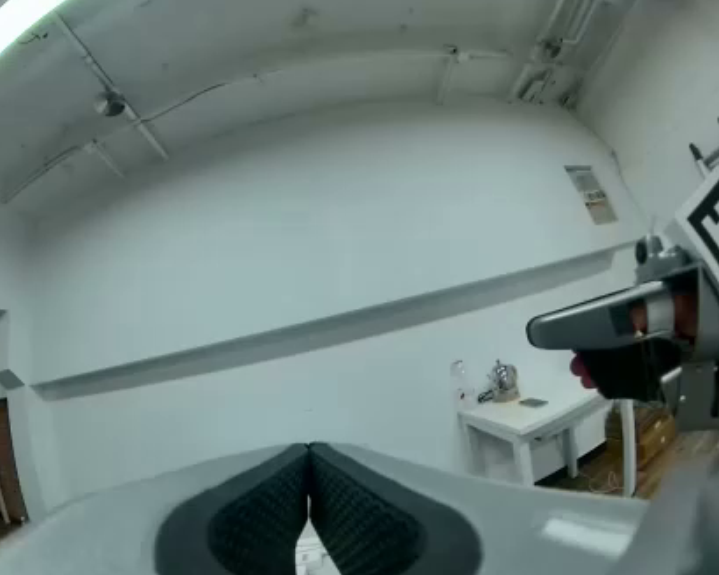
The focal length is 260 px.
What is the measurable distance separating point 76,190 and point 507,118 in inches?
157.31

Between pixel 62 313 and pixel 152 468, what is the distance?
1.488 meters

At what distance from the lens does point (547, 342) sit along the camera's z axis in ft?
0.600

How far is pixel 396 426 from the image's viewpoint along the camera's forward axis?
1449 millimetres

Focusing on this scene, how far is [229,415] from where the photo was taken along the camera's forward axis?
1.387m

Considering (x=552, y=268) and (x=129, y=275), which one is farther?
(x=552, y=268)

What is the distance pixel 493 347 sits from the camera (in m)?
1.633

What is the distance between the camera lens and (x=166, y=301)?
1.435m

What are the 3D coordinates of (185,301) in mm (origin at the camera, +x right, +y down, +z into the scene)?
(-1093, 70, 1444)

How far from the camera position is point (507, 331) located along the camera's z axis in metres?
1.673

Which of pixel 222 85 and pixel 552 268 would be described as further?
pixel 552 268

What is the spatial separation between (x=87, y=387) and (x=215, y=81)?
254.8 cm

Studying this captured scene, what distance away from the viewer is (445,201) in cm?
176.9

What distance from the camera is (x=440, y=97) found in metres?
2.035

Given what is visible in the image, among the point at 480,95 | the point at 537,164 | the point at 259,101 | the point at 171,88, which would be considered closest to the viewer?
the point at 171,88

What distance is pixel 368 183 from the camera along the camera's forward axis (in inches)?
69.62

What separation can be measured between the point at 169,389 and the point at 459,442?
1.919 metres

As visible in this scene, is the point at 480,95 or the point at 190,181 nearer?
the point at 190,181

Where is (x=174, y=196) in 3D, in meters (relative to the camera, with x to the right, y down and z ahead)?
(-1.362, -0.740, 1.675)

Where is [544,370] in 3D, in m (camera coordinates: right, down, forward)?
(1.264, 0.518, 1.614)

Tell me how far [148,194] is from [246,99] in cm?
107.4

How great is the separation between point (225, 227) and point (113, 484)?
2.147 m

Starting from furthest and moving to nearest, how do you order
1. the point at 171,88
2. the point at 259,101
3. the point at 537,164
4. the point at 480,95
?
the point at 480,95
the point at 537,164
the point at 259,101
the point at 171,88
